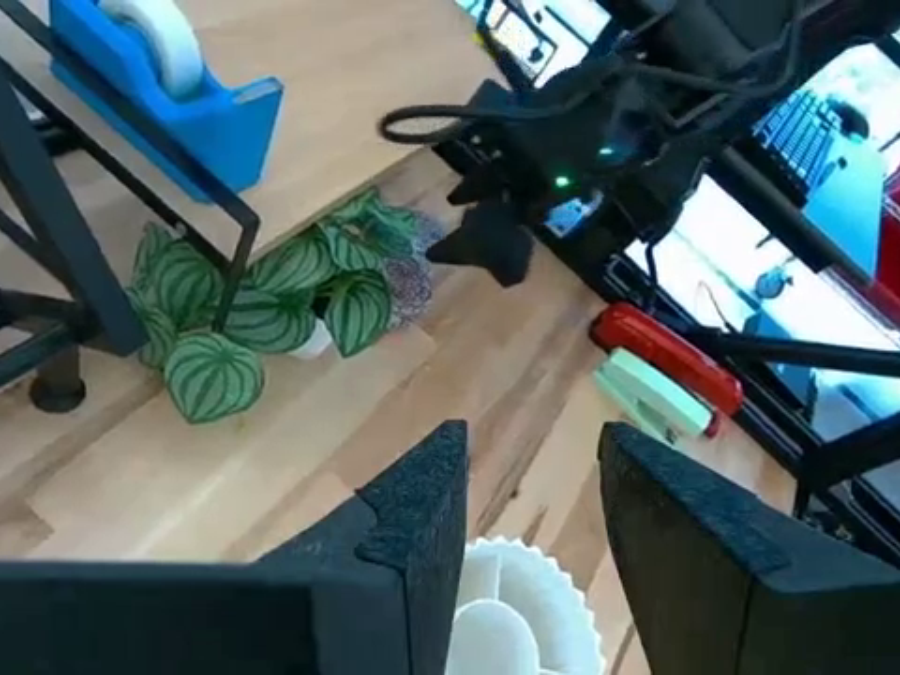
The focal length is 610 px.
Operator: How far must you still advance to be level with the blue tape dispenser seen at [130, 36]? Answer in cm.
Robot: ~21.3cm
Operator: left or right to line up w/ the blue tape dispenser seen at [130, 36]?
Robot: Left
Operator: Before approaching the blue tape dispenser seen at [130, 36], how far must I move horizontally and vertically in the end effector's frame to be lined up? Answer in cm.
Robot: 16.7cm to the left, 9.4cm up
